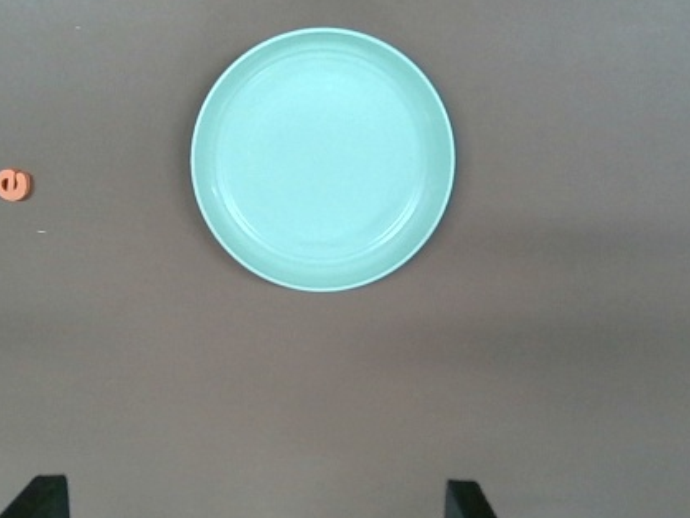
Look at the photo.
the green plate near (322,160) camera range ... 49.9 cm
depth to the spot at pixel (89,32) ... 46.7 cm
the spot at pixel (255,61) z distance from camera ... 46.4 cm
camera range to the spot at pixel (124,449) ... 56.2 cm
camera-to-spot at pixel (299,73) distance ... 47.8 cm
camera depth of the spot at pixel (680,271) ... 54.3 cm
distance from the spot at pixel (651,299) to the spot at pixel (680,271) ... 3.2 cm
